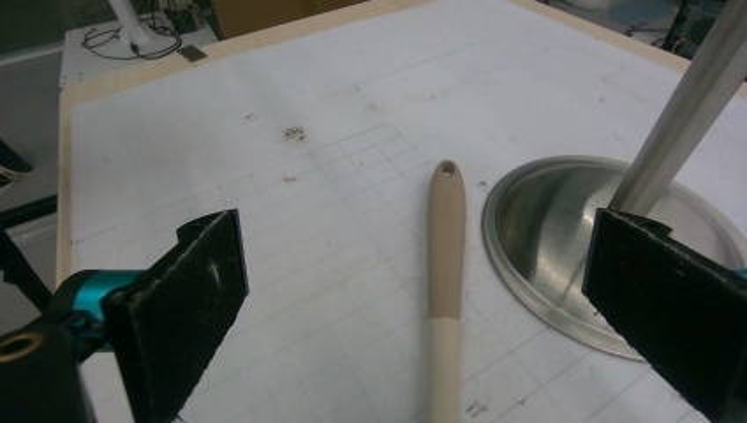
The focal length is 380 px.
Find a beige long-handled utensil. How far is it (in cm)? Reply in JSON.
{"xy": [446, 215], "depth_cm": 22.8}
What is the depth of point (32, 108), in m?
1.666
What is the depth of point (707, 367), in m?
0.063
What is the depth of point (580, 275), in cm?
19.9
